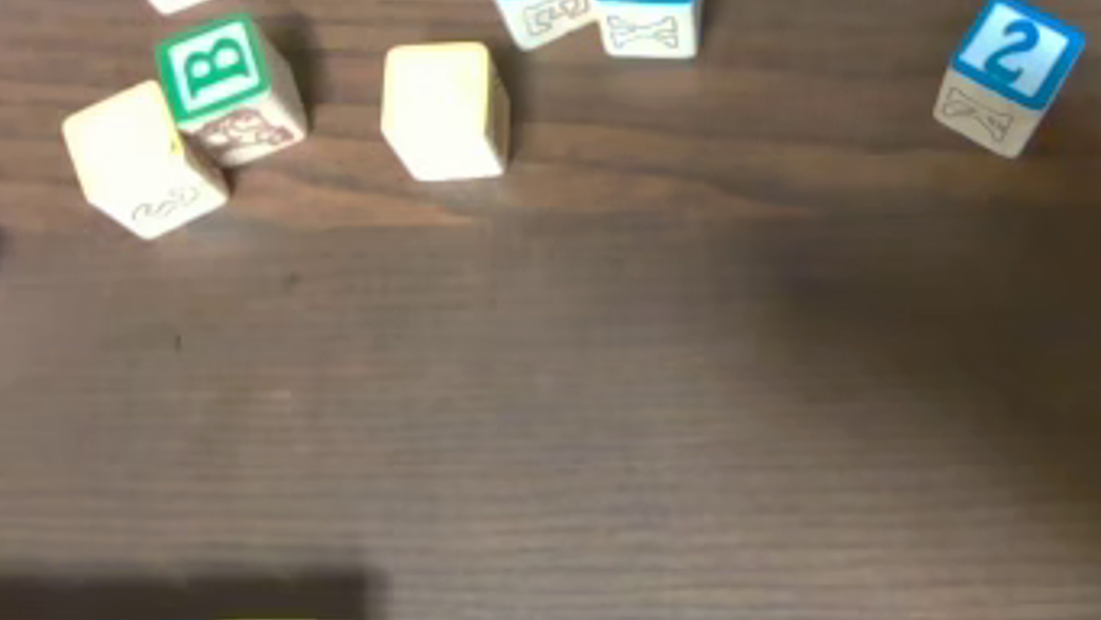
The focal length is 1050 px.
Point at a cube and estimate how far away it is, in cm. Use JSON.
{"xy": [1015, 59], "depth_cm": 29.5}
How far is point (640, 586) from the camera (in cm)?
28.6
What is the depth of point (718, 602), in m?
0.284
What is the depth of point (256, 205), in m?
0.326
